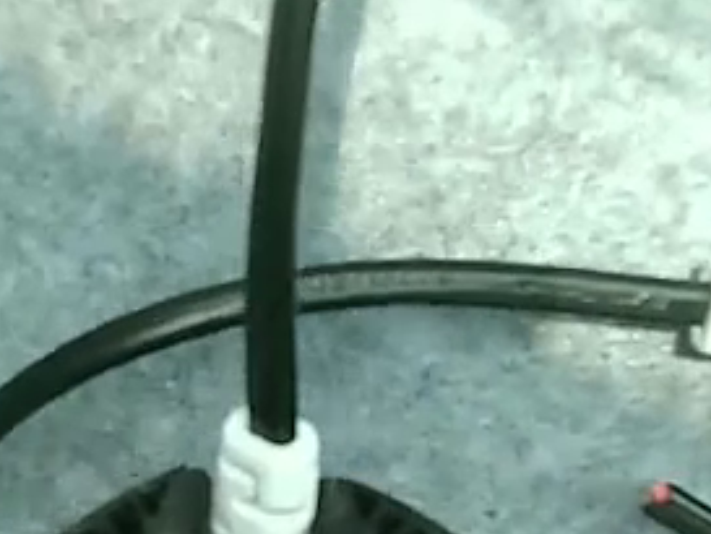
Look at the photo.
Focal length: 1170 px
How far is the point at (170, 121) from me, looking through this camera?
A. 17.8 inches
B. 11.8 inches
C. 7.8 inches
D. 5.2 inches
D. 5.2 inches
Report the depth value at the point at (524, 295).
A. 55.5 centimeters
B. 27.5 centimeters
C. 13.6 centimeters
C. 13.6 centimeters
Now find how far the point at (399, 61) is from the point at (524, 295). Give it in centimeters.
3.1 centimeters
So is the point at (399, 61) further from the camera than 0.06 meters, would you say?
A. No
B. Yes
B. Yes
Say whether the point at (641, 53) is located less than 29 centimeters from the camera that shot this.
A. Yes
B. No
A. Yes
